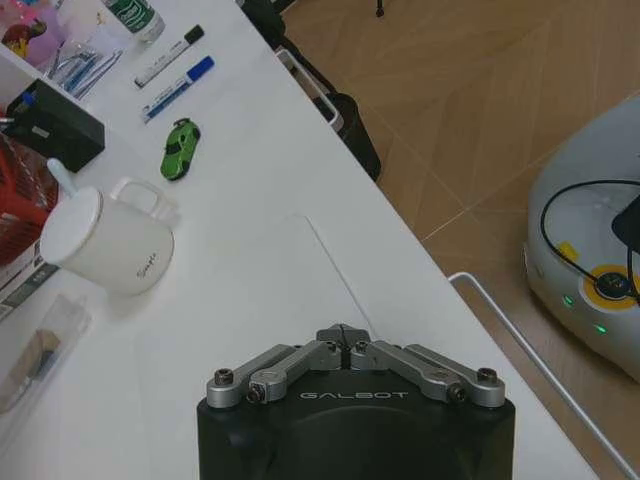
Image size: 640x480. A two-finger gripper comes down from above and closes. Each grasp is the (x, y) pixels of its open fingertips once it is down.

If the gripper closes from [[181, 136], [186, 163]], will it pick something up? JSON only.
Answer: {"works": false, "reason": "too_narrow"}

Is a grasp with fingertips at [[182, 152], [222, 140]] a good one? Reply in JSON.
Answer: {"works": false, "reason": "finger_hits_object"}

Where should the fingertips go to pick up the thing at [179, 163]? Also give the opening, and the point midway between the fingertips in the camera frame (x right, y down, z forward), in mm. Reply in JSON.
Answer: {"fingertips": [[161, 156], [207, 142]], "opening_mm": 81, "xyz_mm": [-176, -120, 495]}

